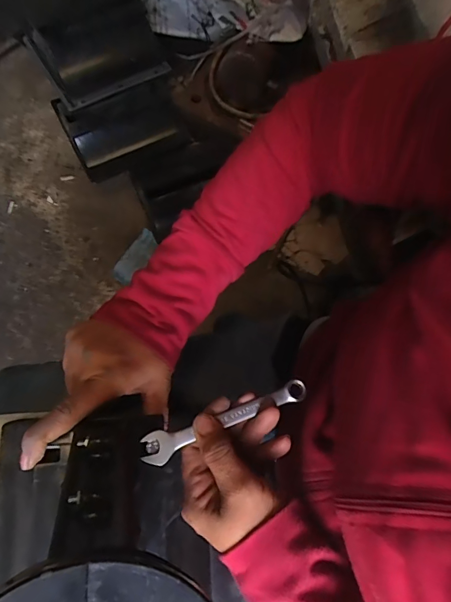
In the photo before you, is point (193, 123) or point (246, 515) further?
point (193, 123)

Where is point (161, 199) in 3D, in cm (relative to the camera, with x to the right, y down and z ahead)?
(-12.4, -19.7, 77.1)

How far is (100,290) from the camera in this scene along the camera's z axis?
2.847 ft

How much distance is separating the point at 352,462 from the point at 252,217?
0.202 metres

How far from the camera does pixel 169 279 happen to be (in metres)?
0.329

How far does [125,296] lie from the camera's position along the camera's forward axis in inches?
13.14

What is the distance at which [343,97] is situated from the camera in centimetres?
28.0

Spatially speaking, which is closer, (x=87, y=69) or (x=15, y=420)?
(x=15, y=420)

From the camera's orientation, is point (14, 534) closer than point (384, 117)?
No

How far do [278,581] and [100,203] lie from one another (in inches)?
33.39

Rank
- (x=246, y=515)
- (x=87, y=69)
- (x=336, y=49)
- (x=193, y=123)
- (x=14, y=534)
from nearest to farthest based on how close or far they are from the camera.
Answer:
1. (x=246, y=515)
2. (x=14, y=534)
3. (x=336, y=49)
4. (x=87, y=69)
5. (x=193, y=123)

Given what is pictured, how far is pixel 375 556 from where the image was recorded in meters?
0.198

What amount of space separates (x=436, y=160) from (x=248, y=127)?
2.492 feet

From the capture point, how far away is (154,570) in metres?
0.145

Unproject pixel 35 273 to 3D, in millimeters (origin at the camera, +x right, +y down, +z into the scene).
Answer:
(-421, -62, 880)

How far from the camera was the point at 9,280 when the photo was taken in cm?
87.5

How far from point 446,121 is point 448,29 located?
11.77 inches

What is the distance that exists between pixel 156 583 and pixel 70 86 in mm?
927

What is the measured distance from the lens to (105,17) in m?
0.811

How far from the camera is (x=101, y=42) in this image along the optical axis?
0.817 meters

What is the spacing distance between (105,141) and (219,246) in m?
0.664

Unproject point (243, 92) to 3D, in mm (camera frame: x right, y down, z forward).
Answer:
(41, -473, 899)

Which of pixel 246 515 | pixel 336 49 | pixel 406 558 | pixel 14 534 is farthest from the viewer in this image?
pixel 336 49
